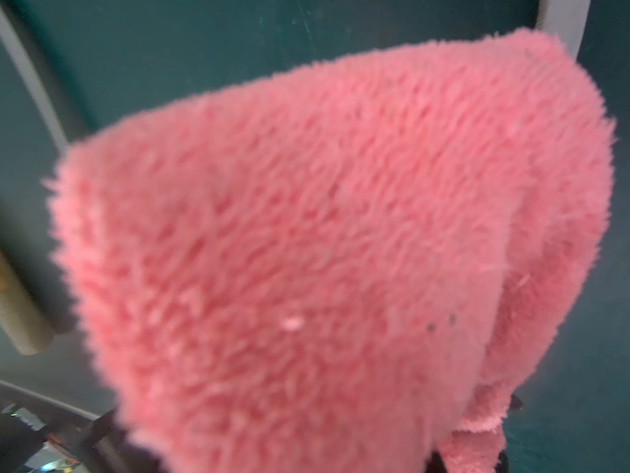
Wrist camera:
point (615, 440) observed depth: 149 mm.
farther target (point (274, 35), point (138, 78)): Point (138, 78).
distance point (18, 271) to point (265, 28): 339 mm.
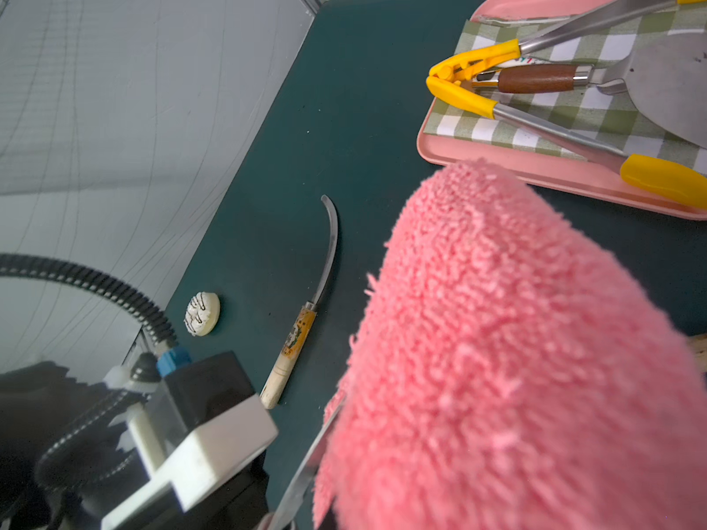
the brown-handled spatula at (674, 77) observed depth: 210 mm.
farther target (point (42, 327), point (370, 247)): Point (42, 327).
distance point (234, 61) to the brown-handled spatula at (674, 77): 696 mm.
